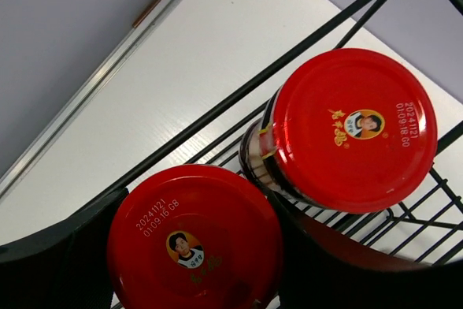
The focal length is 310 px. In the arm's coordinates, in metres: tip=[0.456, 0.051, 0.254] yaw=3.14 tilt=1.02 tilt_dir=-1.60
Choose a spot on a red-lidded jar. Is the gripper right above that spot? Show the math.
Red-lidded jar: pixel (195, 255)
Where the gripper would land: (197, 195)
Gap right in the picture: about 0.000 m
Gap up in the picture: about -0.022 m
Picture right, in the arm's axes = (cos(yaw), sin(yaw)) = (cos(3.14), sin(3.14)) = (-1.000, 0.002)
Picture up, in the arm's axes = (-sin(yaw), cos(yaw)) = (-0.002, -1.000)
Move = gap right * picture right + gap up * picture up = 0.000 * (-1.000, 0.002) + (-0.022) * (-0.002, -1.000) = (0.000, 0.022) m
Goal = tip + move = (0.456, 0.051) + (0.000, 0.022) = (0.456, 0.073) m
Length of the move = sqrt(0.000^2 + 0.022^2) = 0.022 m
Lined up (within 0.02 m)? 0.022 >= 0.02, so no
